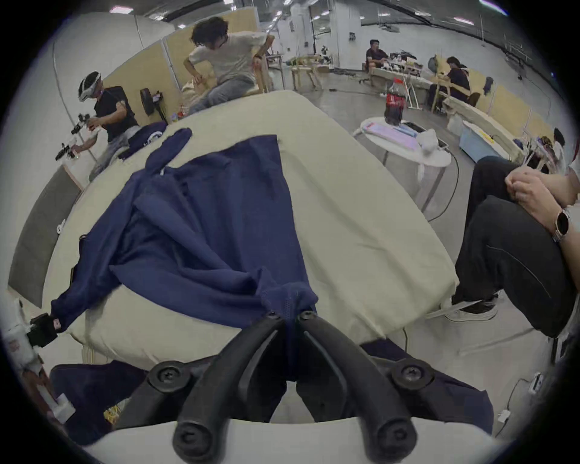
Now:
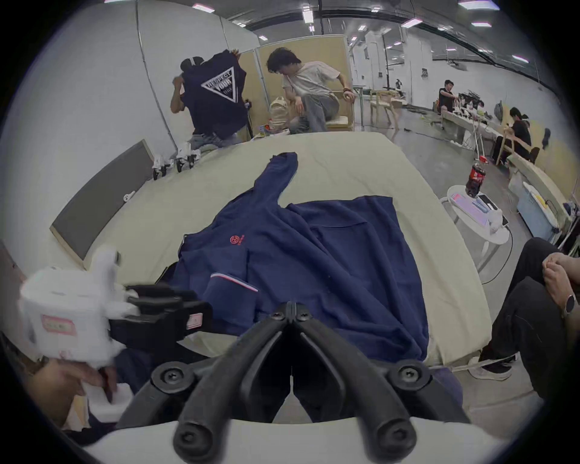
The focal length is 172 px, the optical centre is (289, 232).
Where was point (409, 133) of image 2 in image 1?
[335, 92]
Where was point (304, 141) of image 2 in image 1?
[205, 113]
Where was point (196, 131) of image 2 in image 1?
[110, 138]
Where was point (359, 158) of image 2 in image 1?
[254, 111]
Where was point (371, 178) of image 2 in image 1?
[261, 124]
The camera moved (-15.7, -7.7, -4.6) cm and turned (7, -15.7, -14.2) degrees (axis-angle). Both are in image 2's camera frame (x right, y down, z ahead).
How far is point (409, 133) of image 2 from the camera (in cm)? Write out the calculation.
In image 1: (335, 92)
Lens distortion: too large to triangulate
Depth by eye ≈ 222.1 cm
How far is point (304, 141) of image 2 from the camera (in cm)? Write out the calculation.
In image 1: (205, 113)
Lens distortion: too large to triangulate
Depth by eye ≈ 88.7 cm
